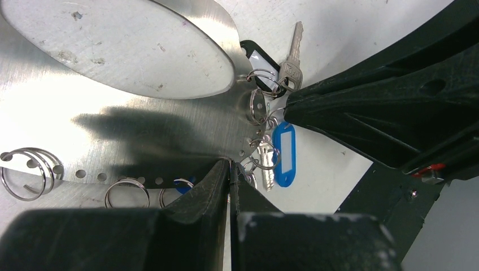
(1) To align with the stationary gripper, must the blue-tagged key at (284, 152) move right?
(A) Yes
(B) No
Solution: B
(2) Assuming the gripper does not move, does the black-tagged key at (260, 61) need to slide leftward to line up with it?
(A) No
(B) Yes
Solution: B
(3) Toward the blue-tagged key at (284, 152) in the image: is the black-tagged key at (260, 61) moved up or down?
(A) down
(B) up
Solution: A
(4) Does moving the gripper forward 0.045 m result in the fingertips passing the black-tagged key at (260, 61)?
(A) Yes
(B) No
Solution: B
